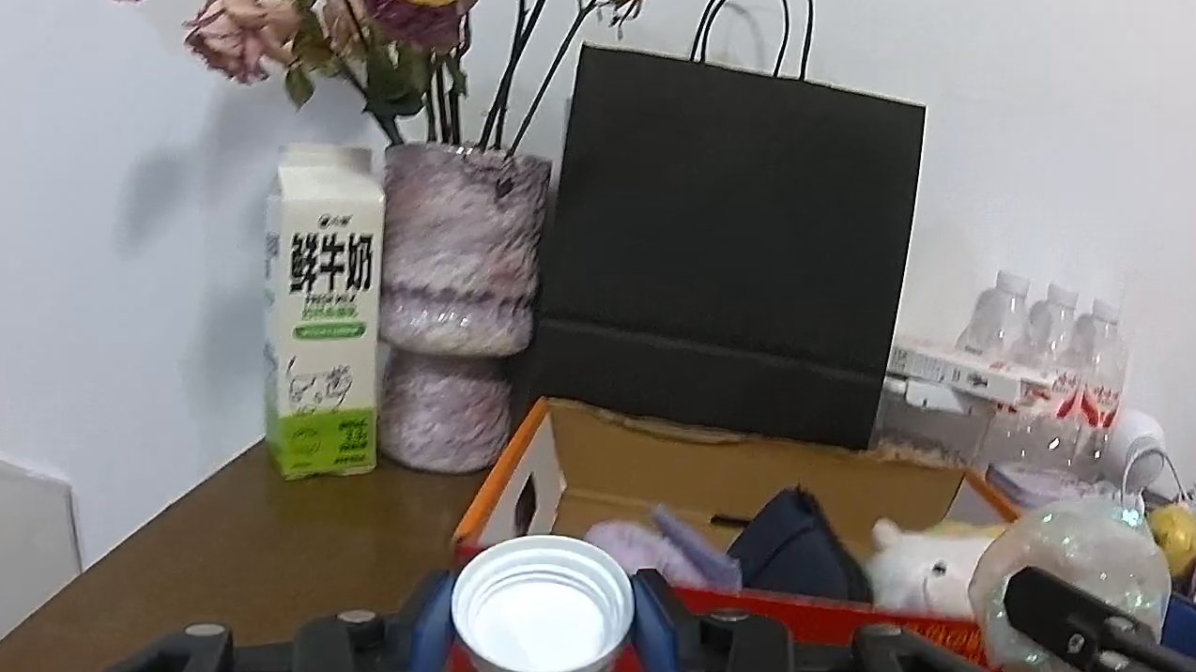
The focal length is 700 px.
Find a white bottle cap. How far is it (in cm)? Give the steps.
Location: (540, 607)
Endpoints: (452, 618), (631, 618)
Size in the image = 631 - 452 = 179 px
Actual size ~ 3.5 cm
Distance from the camera = focal length * actual size / size in the image = 700 * 3.5 / 179 = 13.7 cm
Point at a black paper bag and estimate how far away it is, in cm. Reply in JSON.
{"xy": [728, 238], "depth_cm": 46.7}
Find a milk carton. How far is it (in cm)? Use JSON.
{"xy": [326, 201], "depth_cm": 44.3}
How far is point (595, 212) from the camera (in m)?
0.475
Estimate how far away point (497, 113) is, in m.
0.450
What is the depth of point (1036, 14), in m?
0.470
